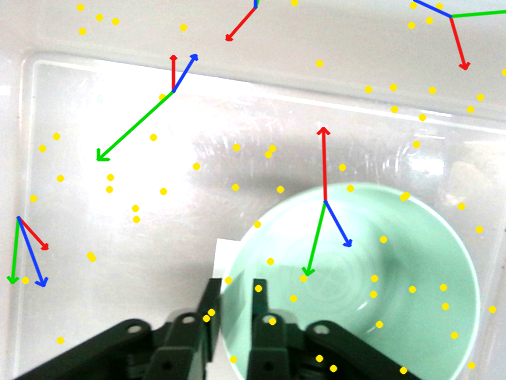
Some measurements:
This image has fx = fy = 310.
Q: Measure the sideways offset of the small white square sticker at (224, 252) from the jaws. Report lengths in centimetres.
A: Left by 0.8 centimeters
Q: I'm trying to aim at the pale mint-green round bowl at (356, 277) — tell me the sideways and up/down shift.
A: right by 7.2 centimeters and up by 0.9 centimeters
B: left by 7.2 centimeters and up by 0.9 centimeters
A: A
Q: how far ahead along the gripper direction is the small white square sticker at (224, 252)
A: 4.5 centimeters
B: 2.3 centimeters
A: B
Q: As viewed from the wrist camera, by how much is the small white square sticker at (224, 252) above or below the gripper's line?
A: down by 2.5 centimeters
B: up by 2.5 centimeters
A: B
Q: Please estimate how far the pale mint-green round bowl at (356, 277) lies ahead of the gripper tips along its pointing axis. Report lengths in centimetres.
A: 2.3 centimeters
